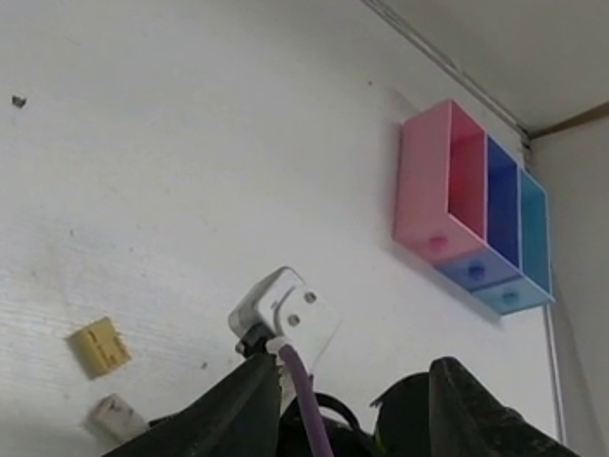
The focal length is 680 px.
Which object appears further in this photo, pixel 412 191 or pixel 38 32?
pixel 412 191

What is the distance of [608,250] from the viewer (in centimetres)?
97.7

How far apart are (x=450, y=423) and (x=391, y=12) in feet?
2.743

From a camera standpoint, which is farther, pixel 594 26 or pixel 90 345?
pixel 594 26

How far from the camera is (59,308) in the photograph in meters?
0.442

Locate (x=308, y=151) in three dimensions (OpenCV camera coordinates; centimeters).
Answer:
(0.5, -7.3, 66.9)

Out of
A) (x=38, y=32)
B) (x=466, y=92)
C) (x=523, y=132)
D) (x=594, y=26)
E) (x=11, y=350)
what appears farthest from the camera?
(x=523, y=132)

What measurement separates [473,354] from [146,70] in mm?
462

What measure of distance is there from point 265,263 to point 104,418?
0.652 feet

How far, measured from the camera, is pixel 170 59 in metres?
0.582

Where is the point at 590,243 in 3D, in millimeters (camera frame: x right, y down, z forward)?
(439, 21, 1002)

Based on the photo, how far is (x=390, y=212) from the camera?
2.403 ft

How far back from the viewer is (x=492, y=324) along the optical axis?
0.814m

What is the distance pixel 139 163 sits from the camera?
0.523 m

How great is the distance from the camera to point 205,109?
0.589 metres

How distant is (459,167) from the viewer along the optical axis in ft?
2.611

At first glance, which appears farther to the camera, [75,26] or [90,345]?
[75,26]

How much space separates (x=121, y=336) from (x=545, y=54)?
75.0 cm

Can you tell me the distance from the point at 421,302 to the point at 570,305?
15.22 inches

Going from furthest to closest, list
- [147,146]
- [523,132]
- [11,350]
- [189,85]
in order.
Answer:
[523,132] > [189,85] > [147,146] > [11,350]

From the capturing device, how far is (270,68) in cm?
67.0

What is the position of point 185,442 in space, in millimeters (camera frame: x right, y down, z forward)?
(-16, 30, 93)

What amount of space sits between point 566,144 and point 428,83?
0.343 m
